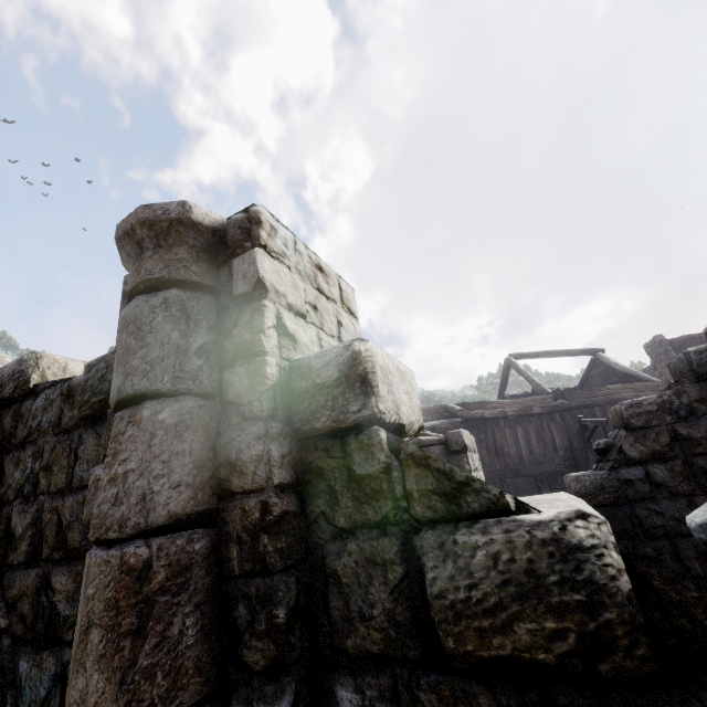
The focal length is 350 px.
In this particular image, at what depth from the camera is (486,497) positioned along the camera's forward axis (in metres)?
1.40

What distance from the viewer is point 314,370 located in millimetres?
1859

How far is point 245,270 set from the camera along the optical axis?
6.49ft

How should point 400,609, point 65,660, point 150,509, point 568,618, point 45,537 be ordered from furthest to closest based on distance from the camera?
1. point 45,537
2. point 65,660
3. point 150,509
4. point 400,609
5. point 568,618

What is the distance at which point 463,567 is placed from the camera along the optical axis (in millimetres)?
1322

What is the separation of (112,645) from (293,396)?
1.19 meters

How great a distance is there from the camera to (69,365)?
369 centimetres

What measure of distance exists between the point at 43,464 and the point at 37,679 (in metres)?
1.43

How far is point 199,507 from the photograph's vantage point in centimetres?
161

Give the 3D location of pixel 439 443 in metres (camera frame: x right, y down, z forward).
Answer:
(1.45, 1.52, 5.98)

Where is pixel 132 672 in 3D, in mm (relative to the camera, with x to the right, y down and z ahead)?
(-813, 1170, 1298)

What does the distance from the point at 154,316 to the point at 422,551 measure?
1.73 m

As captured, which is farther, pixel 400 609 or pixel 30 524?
pixel 30 524

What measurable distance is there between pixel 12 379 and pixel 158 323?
283cm

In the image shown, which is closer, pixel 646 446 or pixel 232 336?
pixel 232 336

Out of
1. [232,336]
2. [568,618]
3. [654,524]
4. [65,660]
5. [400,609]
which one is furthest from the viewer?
[654,524]

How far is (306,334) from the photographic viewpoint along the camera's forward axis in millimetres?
2223

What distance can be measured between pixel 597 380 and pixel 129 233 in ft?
78.4

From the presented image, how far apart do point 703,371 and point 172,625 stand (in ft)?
22.1

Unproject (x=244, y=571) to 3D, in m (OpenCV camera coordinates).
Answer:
(-0.46, 0.93, 1.51)

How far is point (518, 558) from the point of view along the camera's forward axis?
1254mm

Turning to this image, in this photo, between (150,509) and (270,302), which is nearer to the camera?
(150,509)

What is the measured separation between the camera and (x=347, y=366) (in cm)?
177
